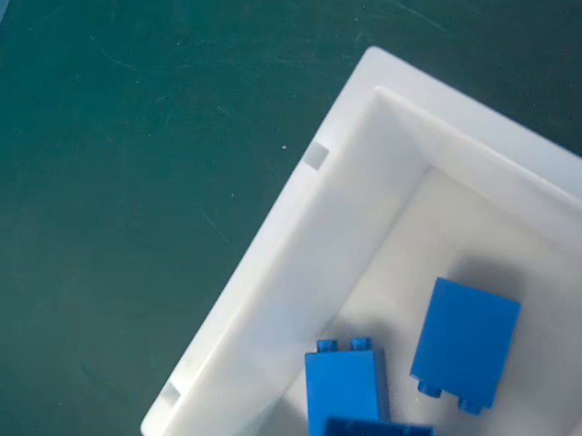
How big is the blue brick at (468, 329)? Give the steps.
True size: about 3.9 cm
Edges: (450, 393), (480, 290)
Size in the image = sqrt((480 - 450)^2 + (393 - 290)^2) = 107 px
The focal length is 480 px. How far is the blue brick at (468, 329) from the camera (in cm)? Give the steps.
Distance from the camera = focal length * true size / size in the image = 480 * 3.9 / 107 = 17.5 cm
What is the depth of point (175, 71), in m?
0.289
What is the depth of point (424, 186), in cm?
21.3
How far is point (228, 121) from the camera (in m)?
0.267
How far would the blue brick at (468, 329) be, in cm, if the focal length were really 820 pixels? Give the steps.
Distance from the camera = focal length * true size / size in the image = 820 * 3.9 / 107 = 29.9 cm
